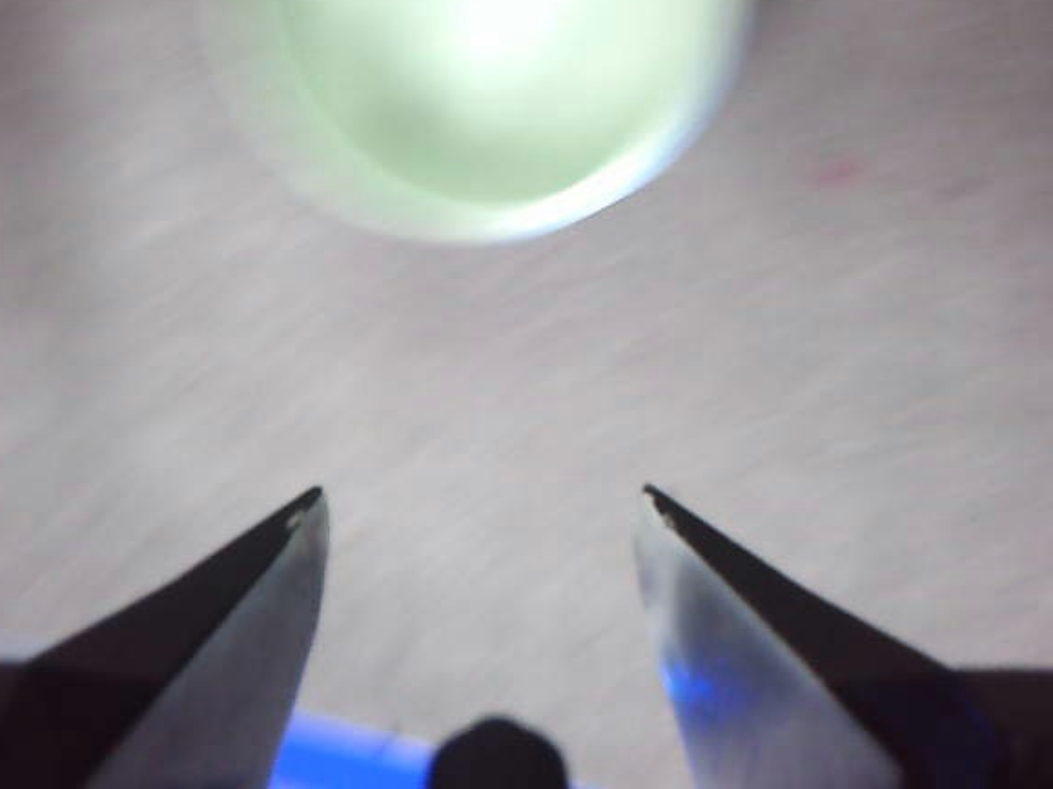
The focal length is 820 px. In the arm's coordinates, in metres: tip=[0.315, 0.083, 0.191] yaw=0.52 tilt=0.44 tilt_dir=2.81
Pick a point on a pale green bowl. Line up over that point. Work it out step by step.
Pale green bowl: at (460, 77)
Going straight down, the gripper lands at: (623, 400)
Offset right in the picture ≈ -0.055 m
Offset up in the picture ≈ 0.113 m
Picture right, in the arm's axes = (cos(yaw), sin(yaw)) = (cos(0.52), sin(0.52)) = (0.868, 0.497)
Picture up, in the arm's axes = (-sin(yaw), cos(yaw)) = (-0.497, 0.868)
Move = offset right × picture right + offset up × picture up = -0.055 × (0.868, 0.497) + 0.113 × (-0.497, 0.868) = (-0.104, 0.071) m
New position = tip + move = (0.315, 0.083) + (-0.104, 0.071) = (0.211, 0.154) m
Length of the move = √((-0.104)² + 0.071²) = 0.126 m
Already lined up (within 0.02 m)? 0.126 ≥ 0.02, so no
